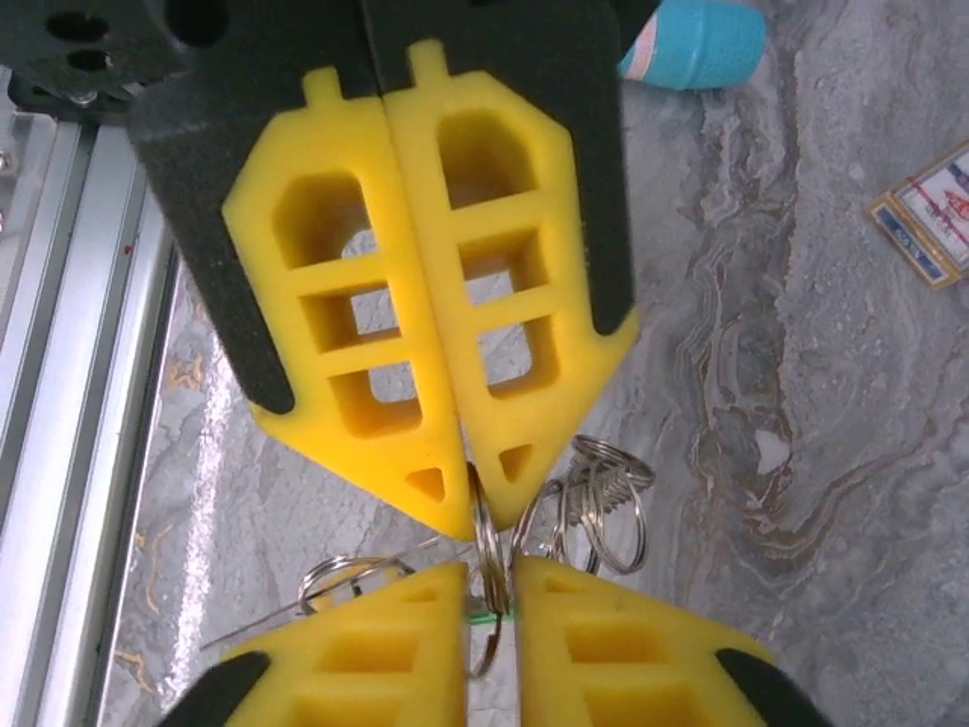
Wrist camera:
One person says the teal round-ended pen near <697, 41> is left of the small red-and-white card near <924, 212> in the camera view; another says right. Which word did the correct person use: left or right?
Left.
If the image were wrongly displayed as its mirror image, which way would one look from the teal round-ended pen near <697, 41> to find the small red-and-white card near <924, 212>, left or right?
Left.
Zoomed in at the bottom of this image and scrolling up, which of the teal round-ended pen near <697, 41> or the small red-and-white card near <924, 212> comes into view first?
The small red-and-white card.
